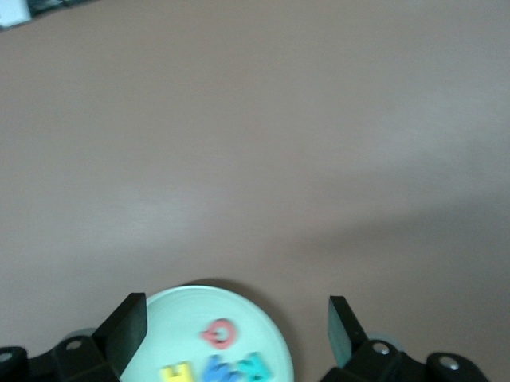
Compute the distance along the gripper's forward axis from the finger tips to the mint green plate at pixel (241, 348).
177 mm along the approach axis.
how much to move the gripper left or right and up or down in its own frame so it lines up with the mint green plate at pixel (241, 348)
Move 8 mm to the left and 130 mm down.
